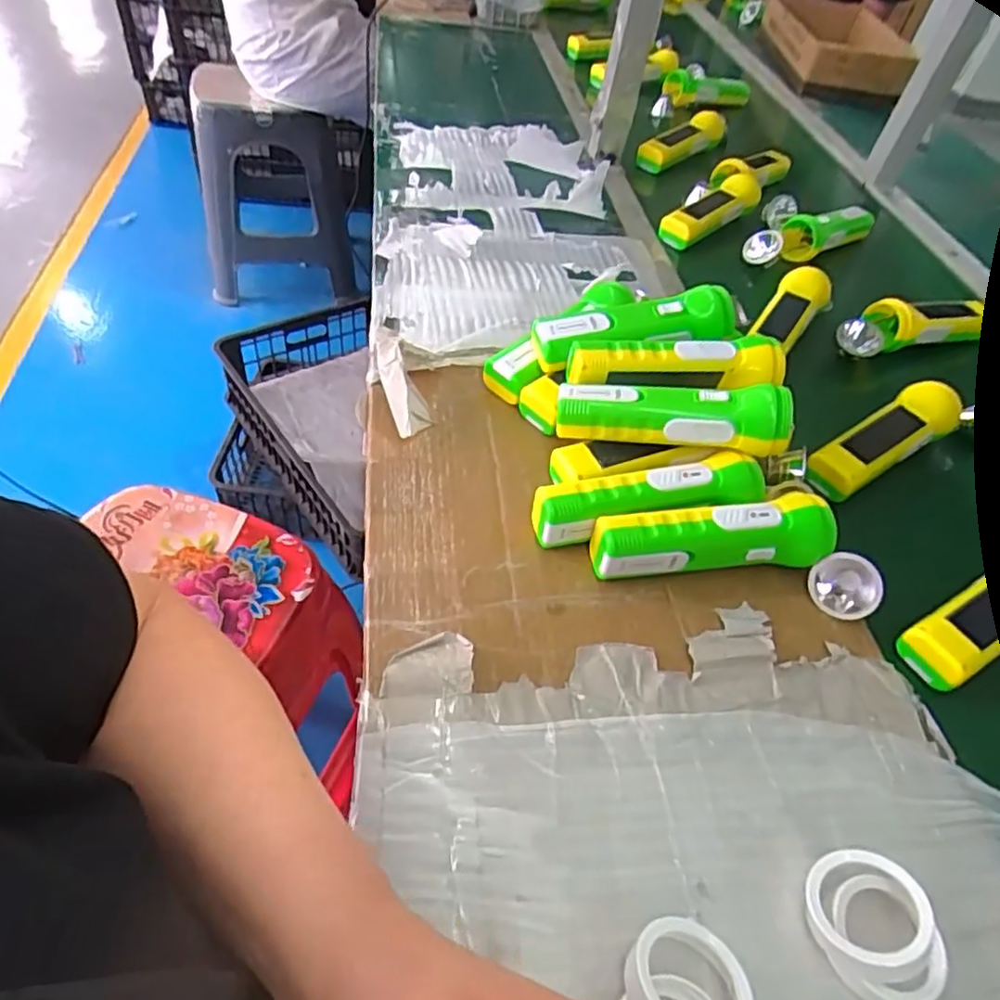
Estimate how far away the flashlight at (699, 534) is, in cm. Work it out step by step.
Opposite edges: (589, 542), (838, 528)
True size ≈ 16.3 cm
Size in pixels = sqrt((838 - 589)^2 + (542 - 528)^2) = 249 px
Focal length ≈ 670 px
Distance = focal length * true size / size in pixels = 670 * 16.3 / 249 = 43.9 cm
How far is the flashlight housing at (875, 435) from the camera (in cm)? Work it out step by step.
Opposite edges: (810, 484), (956, 391)
True size ≈ 13.6 cm
Size in pixels = sqrt((956 - 810)^2 + (484 - 391)^2) = 173 px
Distance = focal length * true size / size in pixels = 670 * 13.6 / 173 = 52.7 cm
